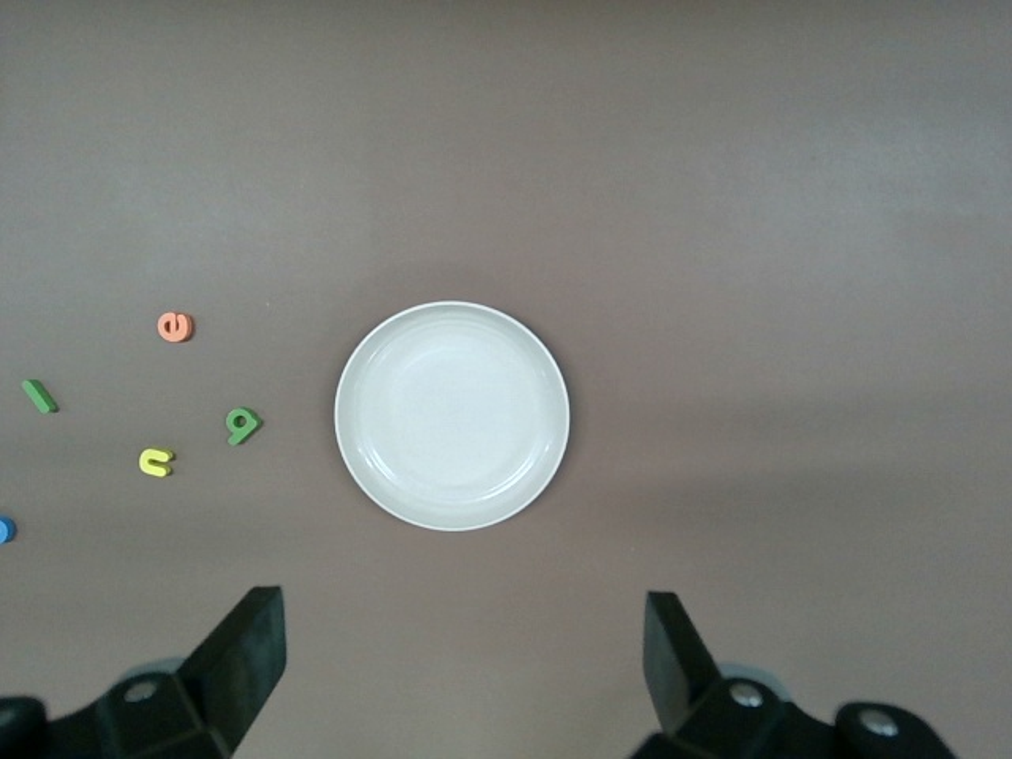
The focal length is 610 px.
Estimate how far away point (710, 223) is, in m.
0.520
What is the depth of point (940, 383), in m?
0.544
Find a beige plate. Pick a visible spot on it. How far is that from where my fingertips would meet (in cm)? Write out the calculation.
Where the fingertips would meet: pixel (469, 604), depth ≈ 16.4 cm
Beige plate: pixel (451, 415), depth ≈ 53.8 cm
Forward = object depth - fingertip depth = 53.8 - 16.4 = 37.4 cm
Right of the fingertips ≈ -4.1 cm
Down from the fingertips ≈ -3.1 cm
Straight-line distance = sqrt(forward^2 + right^2 + down^2) = sqrt(37.4^2 + (-4.1)^2 + (-3.1)^2) = 37.8 cm
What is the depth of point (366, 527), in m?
0.557
